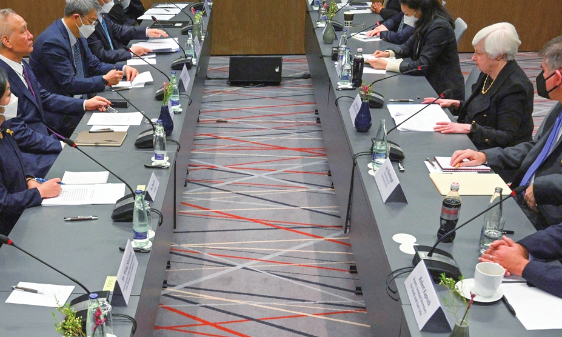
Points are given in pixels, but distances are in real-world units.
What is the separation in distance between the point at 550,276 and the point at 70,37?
3363 millimetres

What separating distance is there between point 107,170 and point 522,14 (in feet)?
21.7

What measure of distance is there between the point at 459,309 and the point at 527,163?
1.32 m

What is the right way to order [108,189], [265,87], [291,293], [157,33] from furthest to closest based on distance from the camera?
[265,87]
[157,33]
[291,293]
[108,189]

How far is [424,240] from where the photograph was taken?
8.05 ft

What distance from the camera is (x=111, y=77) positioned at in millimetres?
4087

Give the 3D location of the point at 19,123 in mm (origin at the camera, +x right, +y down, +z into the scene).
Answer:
(-1460, -252, 3345)

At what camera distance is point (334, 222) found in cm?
407

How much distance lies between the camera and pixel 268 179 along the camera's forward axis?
459 cm

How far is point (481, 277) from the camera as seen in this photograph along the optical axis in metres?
2.08

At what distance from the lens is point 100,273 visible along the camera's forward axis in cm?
222

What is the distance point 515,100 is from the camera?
11.2ft

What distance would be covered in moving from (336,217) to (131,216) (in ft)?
6.20

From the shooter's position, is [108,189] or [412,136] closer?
[108,189]

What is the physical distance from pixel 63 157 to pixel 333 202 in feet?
6.38

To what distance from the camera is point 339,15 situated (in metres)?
6.18

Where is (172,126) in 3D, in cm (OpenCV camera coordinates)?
(-62, -24, 343)

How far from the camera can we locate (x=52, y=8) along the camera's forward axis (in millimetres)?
7186

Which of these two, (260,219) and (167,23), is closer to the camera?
(260,219)

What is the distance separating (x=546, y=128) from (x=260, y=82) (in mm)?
3903

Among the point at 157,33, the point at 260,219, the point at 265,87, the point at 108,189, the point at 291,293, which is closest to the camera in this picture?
the point at 108,189

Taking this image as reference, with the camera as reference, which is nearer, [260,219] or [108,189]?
[108,189]

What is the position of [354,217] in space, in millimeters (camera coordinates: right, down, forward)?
(415, 273, 3403)
